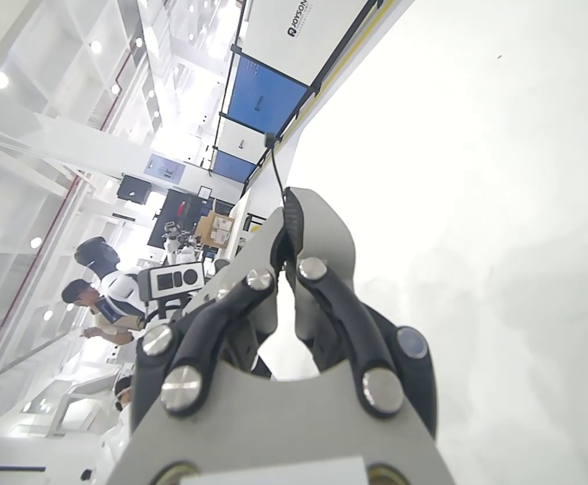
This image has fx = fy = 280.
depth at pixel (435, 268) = 0.221 meters.
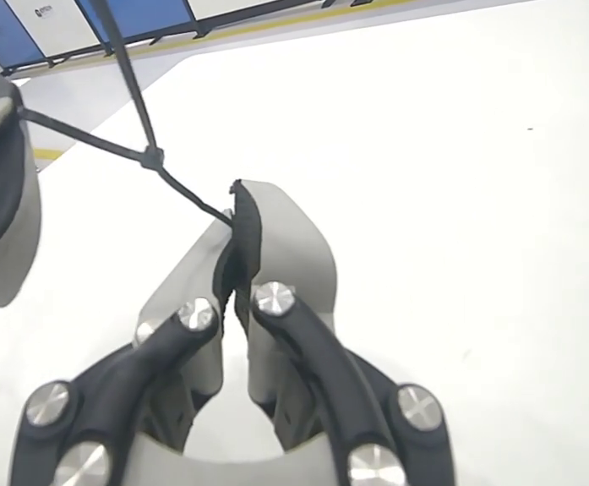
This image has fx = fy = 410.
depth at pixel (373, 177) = 0.303 meters.
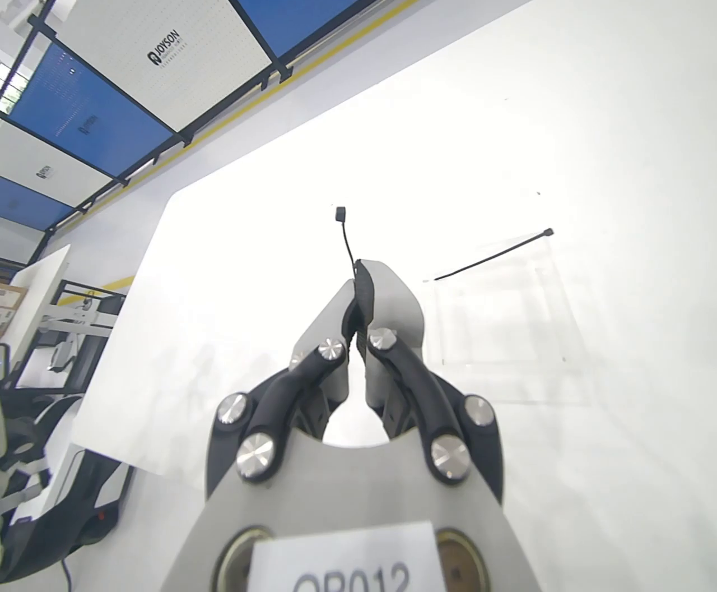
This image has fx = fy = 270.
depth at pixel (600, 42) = 0.261 meters.
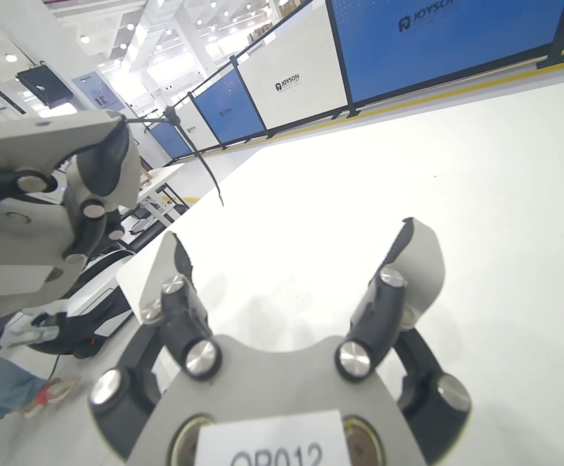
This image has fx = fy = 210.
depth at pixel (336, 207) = 0.314 meters.
